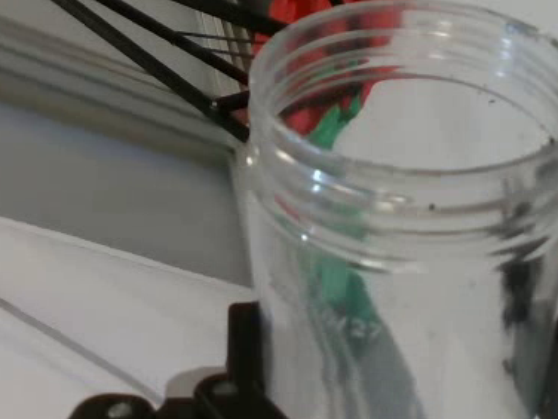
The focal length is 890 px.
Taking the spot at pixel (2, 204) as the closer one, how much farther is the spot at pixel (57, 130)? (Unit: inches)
6.7 in
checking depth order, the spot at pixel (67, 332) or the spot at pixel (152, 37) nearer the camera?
the spot at pixel (67, 332)
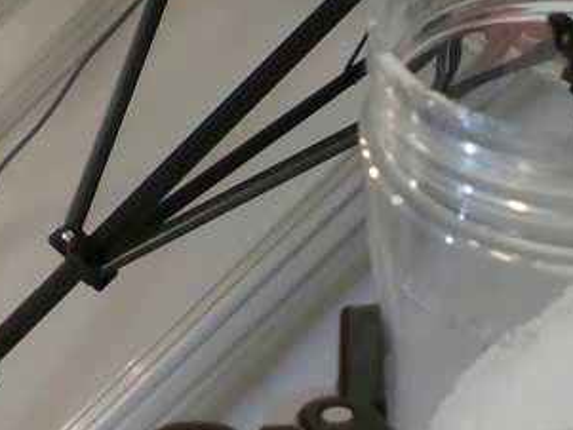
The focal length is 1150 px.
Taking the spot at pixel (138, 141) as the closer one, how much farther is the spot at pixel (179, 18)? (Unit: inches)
14.7 in
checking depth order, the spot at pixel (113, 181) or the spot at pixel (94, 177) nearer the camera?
the spot at pixel (94, 177)
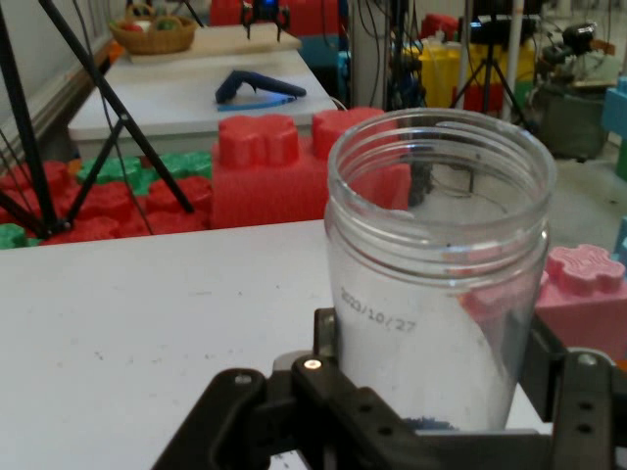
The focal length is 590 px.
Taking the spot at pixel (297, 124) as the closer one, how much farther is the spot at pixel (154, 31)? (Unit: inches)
20.3 in
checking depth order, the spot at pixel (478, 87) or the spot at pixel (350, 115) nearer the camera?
the spot at pixel (350, 115)
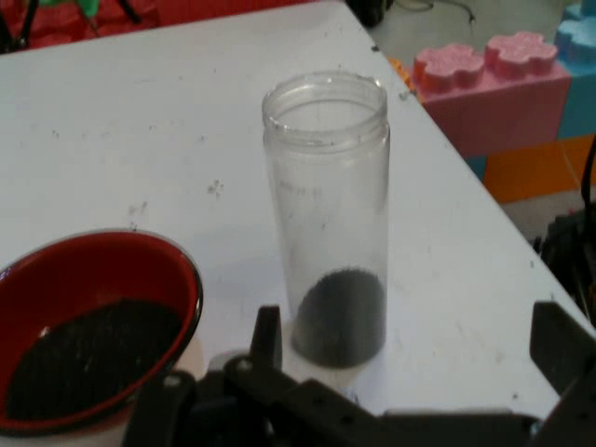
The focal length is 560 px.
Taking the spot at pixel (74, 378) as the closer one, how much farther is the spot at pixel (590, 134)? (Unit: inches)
33.9 in
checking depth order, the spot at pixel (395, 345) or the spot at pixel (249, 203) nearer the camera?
the spot at pixel (395, 345)
